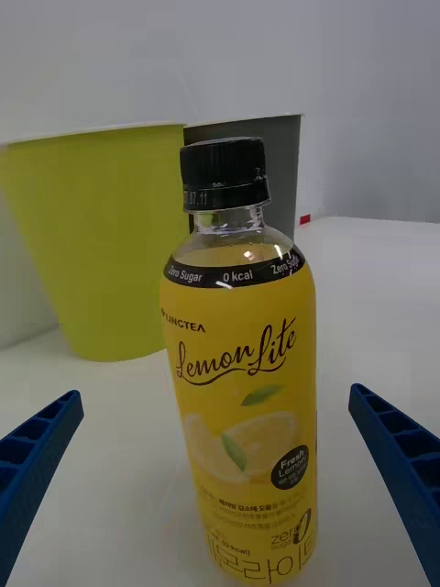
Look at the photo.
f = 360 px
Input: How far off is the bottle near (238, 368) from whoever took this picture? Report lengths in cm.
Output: 12.6 centimetres
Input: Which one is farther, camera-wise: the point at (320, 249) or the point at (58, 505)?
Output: the point at (320, 249)
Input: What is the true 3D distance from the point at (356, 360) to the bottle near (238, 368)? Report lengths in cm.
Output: 25.4 centimetres
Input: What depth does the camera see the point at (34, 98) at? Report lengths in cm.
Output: 41.7 centimetres
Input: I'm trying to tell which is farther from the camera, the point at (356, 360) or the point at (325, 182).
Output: the point at (325, 182)
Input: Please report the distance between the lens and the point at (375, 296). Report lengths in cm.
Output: 46.4 centimetres
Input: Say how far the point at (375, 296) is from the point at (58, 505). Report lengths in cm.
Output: 40.7 centimetres
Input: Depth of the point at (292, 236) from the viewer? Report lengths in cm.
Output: 52.6 centimetres
